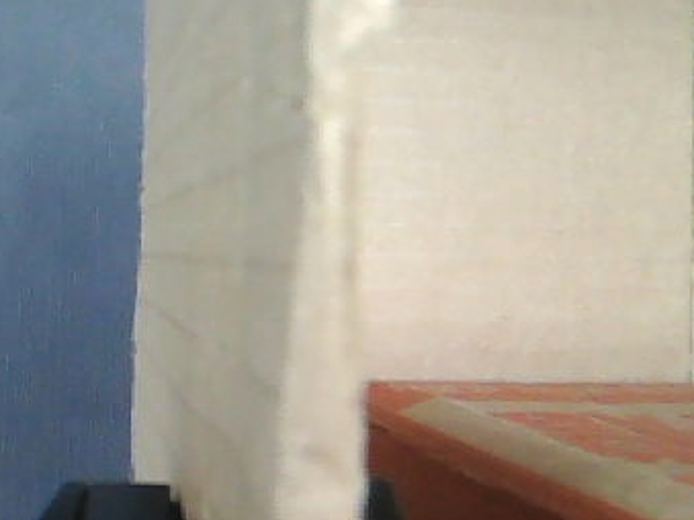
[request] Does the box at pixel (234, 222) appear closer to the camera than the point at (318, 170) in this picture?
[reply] No
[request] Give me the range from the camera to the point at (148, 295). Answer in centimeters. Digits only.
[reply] 16
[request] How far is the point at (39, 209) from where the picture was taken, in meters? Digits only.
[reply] 0.50
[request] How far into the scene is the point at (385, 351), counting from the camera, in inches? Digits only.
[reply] 11
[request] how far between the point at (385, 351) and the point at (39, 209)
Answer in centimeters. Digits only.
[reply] 27
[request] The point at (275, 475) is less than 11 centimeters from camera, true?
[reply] Yes
